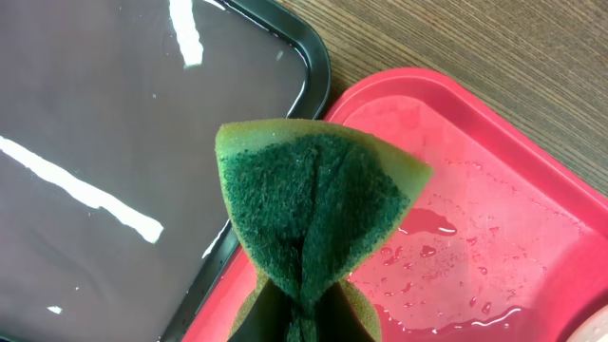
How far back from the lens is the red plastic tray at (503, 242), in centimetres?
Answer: approximately 20.3 centimeters
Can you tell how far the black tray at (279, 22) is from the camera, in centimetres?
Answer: approximately 15.4 centimeters
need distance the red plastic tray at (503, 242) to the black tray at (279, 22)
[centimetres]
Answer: approximately 19.5 centimeters
